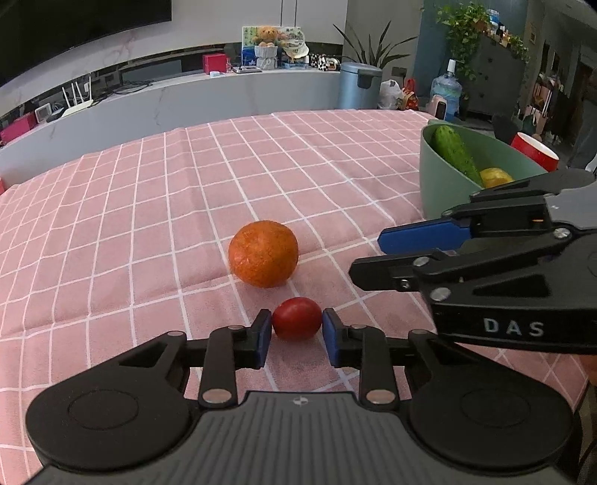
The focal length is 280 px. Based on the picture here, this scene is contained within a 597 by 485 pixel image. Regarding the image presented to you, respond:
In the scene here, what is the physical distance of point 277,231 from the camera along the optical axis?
185 millimetres

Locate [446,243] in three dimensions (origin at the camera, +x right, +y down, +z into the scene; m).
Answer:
(0.091, -0.002, 0.156)

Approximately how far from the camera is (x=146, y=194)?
0.276 m

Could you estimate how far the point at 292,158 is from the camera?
0.345 metres

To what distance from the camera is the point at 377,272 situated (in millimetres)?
137

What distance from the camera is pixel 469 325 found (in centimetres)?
8.2

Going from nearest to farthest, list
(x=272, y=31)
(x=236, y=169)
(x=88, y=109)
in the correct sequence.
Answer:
(x=236, y=169) < (x=88, y=109) < (x=272, y=31)

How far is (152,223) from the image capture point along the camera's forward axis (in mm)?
242

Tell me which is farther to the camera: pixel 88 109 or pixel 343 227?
pixel 88 109

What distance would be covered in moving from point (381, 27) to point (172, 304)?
7.800 ft

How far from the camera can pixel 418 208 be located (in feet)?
0.921

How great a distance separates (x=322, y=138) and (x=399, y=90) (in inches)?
75.27

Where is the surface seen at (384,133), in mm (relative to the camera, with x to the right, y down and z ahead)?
(149, -197, 444)

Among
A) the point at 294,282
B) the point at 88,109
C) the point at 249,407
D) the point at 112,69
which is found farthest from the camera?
the point at 112,69

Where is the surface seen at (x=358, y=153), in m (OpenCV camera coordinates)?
(0.083, -0.130, 0.370)

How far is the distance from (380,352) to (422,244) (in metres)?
0.103

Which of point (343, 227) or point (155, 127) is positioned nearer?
point (343, 227)

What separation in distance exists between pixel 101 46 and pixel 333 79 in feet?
4.864

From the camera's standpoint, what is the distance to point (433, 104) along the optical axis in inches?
71.24

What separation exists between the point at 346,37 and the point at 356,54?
6.59 inches

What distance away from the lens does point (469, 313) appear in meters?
0.080

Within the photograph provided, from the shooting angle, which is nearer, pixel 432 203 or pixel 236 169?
pixel 432 203

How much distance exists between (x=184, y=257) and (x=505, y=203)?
0.752 feet
